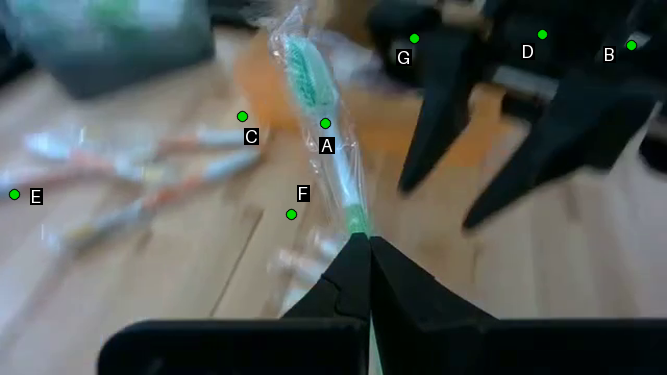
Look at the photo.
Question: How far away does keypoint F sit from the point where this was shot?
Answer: 288 mm

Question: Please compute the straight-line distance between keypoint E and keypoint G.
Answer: 358 mm

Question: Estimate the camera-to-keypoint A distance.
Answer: 149 mm

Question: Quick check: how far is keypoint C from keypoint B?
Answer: 319 mm

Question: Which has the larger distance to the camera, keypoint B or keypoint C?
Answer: keypoint C

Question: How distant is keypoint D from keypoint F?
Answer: 211 mm

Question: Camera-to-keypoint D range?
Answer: 151 mm

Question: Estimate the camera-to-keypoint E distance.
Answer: 296 mm

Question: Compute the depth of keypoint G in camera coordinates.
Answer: 188 mm

